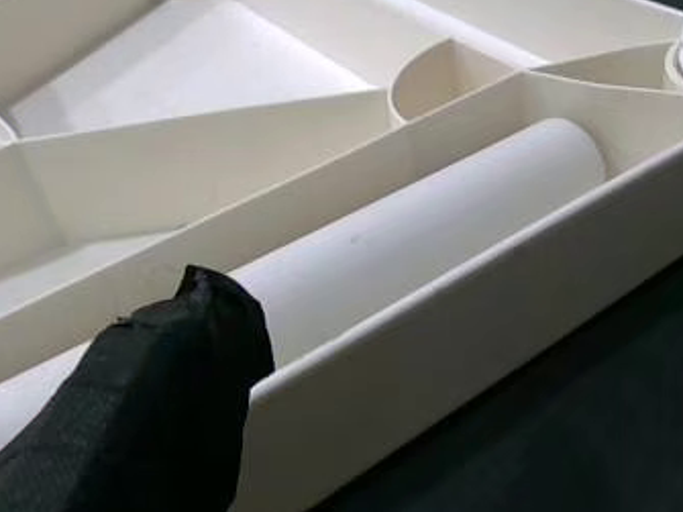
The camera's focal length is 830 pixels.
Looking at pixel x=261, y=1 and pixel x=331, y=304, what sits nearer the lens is pixel x=331, y=304.
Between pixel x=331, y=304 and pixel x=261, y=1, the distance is 21 cm.
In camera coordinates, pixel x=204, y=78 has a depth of 31 cm.
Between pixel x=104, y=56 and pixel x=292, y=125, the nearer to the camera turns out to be pixel x=292, y=125.
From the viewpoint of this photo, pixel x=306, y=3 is 31 cm away.
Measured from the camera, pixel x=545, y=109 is 20 cm away.
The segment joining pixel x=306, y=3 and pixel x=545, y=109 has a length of 13 cm.
